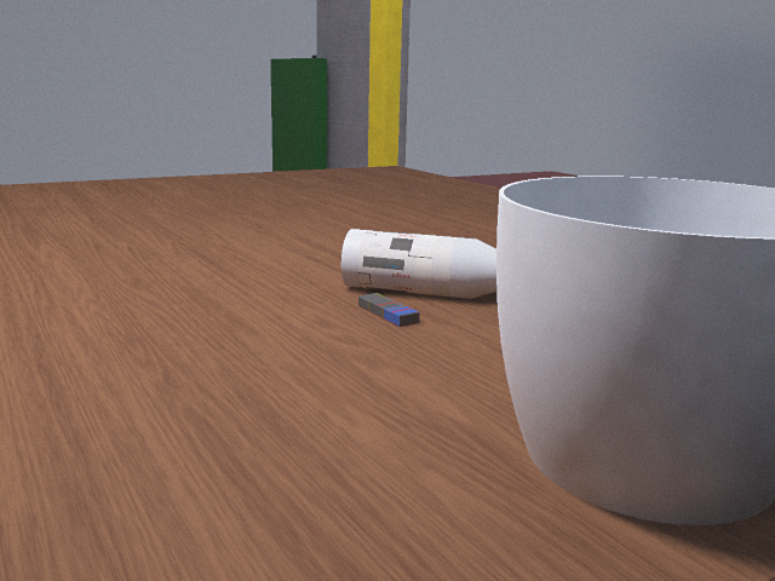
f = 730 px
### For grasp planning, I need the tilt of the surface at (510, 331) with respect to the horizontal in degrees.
~81 degrees

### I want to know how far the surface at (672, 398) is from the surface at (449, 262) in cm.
~33.1 cm

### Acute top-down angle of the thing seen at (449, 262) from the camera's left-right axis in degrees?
~15 degrees

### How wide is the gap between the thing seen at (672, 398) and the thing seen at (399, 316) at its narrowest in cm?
~15.4 cm

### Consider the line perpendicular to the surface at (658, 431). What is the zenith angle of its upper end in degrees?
~77 degrees

